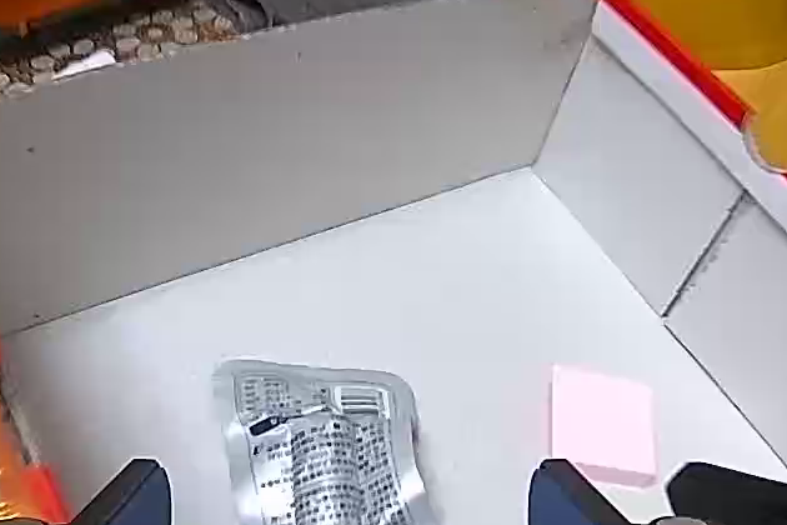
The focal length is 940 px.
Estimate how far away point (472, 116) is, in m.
0.390
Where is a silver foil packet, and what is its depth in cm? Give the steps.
Position in the image: (344, 511)
Edges: (239, 522), (420, 473)
Size in pixels = sqrt((420 - 239)^2 + (522 - 473)^2) = 188 px
True size: about 6.0 cm
Distance from the camera = focal length * true size / size in pixels = 940 * 6.0 / 188 = 30.0 cm
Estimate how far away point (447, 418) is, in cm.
34.5
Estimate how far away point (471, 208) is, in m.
0.420
